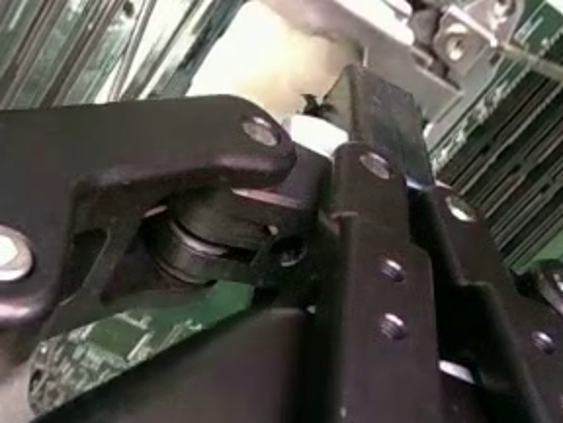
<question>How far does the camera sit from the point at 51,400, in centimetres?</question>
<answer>25 centimetres</answer>
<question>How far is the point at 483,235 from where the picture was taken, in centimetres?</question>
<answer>12 centimetres</answer>
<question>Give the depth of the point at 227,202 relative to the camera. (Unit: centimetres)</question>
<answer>11 centimetres</answer>
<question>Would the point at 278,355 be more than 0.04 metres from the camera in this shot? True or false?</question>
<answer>true</answer>
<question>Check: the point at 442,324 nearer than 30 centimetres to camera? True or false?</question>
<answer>true</answer>
